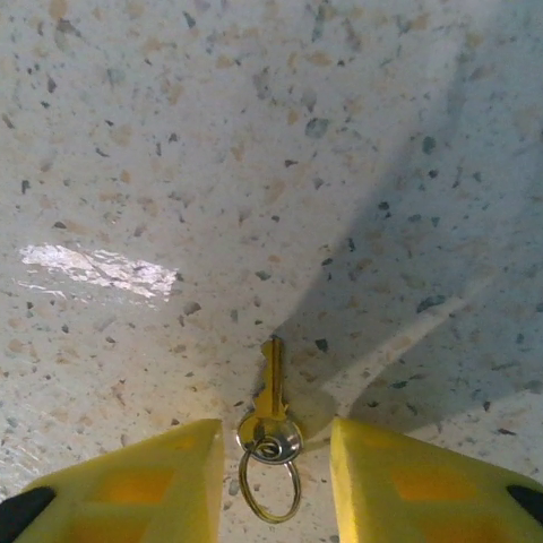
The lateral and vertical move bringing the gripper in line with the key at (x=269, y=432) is 1 mm to the left and 2 mm up.
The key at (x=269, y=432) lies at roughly 92 mm from the camera.
